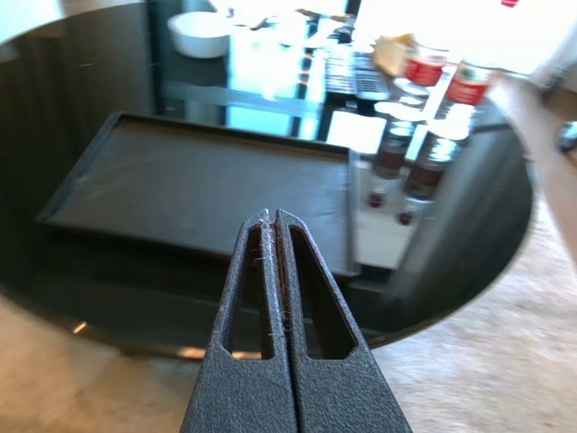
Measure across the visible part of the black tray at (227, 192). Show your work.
Actual size ~ 36.2 cm
Endpoints: (72, 169), (352, 212)
Size in pixels = sqrt((352 - 72)**2 + (212 - 169)**2) = 283 px
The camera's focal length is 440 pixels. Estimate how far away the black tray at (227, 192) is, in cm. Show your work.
Depth = focal length * actual size / size in pixels = 440 * 36.2 / 283 = 56.3 cm
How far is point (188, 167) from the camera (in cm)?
58.6
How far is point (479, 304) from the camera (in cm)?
101.9
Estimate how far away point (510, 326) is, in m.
0.983
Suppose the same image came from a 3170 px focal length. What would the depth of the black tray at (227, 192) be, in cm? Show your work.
Depth = focal length * actual size / size in pixels = 3170 * 36.2 / 283 = 405.5 cm
